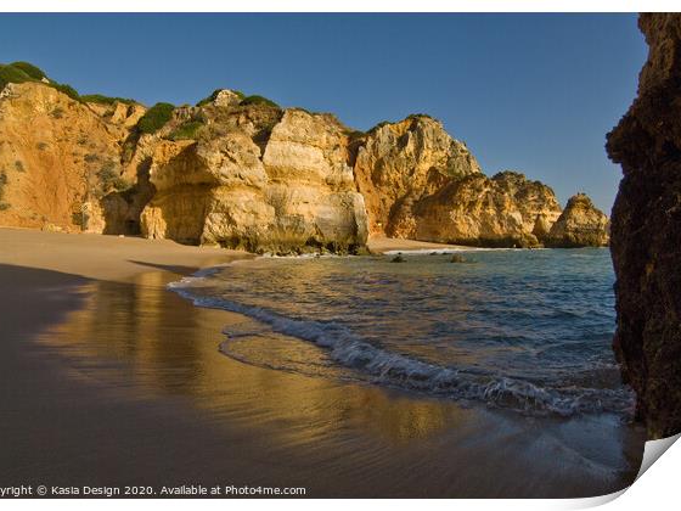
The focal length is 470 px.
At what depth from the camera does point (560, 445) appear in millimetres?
2244

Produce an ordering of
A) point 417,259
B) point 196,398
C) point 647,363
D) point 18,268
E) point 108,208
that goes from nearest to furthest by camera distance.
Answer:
point 647,363 → point 196,398 → point 18,268 → point 417,259 → point 108,208

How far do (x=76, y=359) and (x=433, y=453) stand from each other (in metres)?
2.67

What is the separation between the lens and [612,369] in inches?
142

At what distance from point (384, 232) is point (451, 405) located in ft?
149

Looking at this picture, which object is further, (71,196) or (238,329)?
(71,196)

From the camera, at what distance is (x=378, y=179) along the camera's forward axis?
156 ft

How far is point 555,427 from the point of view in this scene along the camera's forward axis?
2.49 m

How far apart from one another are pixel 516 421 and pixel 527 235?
1740 inches

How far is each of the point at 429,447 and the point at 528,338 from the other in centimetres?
300

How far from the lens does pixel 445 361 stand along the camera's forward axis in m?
3.71

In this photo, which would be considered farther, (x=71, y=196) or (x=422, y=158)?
(x=422, y=158)

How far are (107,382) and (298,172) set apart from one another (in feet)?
76.1

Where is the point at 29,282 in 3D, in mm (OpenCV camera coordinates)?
(-5343, 469, 8004)

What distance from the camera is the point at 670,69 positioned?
2.22 metres

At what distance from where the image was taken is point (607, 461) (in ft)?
6.93

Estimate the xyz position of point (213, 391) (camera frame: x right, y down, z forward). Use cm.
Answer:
(-78, 83, 287)

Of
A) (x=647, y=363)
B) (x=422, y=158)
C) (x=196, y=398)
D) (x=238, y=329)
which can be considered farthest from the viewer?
(x=422, y=158)

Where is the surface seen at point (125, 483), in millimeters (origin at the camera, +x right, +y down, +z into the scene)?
(-833, 884, 1807)

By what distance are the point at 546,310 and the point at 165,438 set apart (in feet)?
18.8

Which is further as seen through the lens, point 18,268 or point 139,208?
point 139,208

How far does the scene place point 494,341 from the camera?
15.0ft

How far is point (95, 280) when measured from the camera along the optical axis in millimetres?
9358
